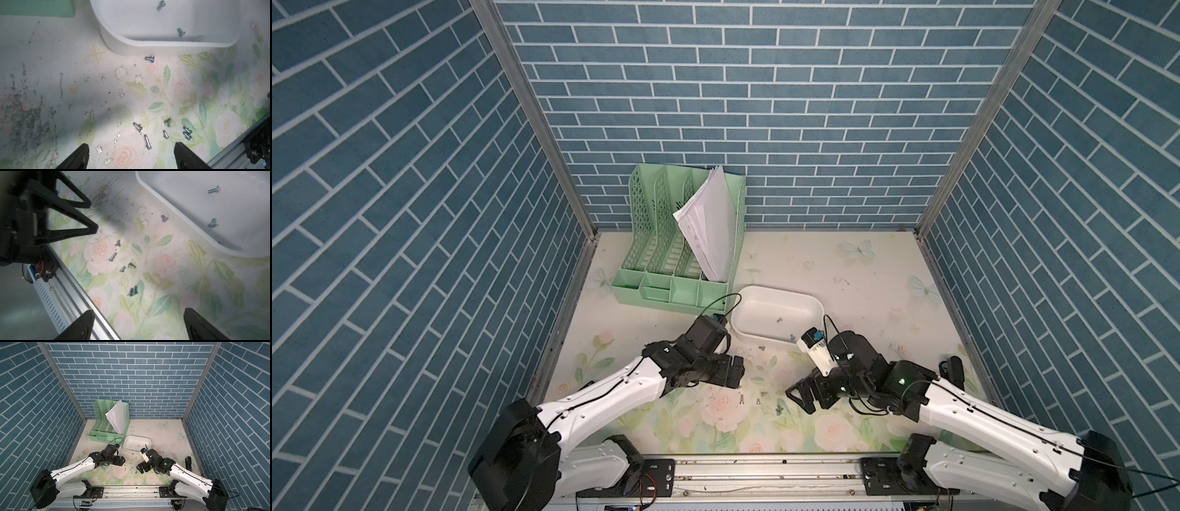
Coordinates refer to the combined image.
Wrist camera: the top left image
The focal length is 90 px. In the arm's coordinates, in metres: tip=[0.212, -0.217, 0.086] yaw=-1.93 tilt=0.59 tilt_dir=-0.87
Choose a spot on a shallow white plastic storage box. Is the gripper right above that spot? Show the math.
Shallow white plastic storage box: at (161, 43)
Where the gripper would land: (119, 121)
Error right in the image ~ 0.039 m
Error up in the image ~ 0.103 m
Image right, in the arm's axes = (cos(yaw), sin(yaw)) = (cos(-1.93), sin(-1.93)) = (-0.352, -0.936)
Image up, in the arm's axes = (-sin(yaw), cos(yaw)) = (0.936, -0.352)
Move = error right * image right + error up * image up = 0.039 * (-0.352, -0.936) + 0.103 * (0.936, -0.352) = (0.083, -0.073) m
New position = tip + move = (0.212, -0.217) + (0.083, -0.073) = (0.295, -0.290) m
Distance to move = sqrt(0.083**2 + (-0.073)**2) = 0.111 m
Lined up (within 0.02 m)? 0.111 >= 0.02, so no
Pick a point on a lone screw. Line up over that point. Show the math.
Lone screw: at (149, 59)
Where the gripper would land: (119, 121)
Error right in the image ~ 0.057 m
Error up in the image ~ 0.107 m
Image right, in the arm's axes = (cos(yaw), sin(yaw)) = (cos(-1.93), sin(-1.93)) = (-0.352, -0.936)
Image up, in the arm's axes = (-sin(yaw), cos(yaw)) = (0.936, -0.352)
Move = error right * image right + error up * image up = 0.057 * (-0.352, -0.936) + 0.107 * (0.936, -0.352) = (0.080, -0.091) m
New position = tip + move = (0.212, -0.217) + (0.080, -0.091) = (0.292, -0.308) m
Distance to move = sqrt(0.080**2 + (-0.091)**2) = 0.121 m
Lined up before moving (within 0.02 m)? 0.121 >= 0.02, so no
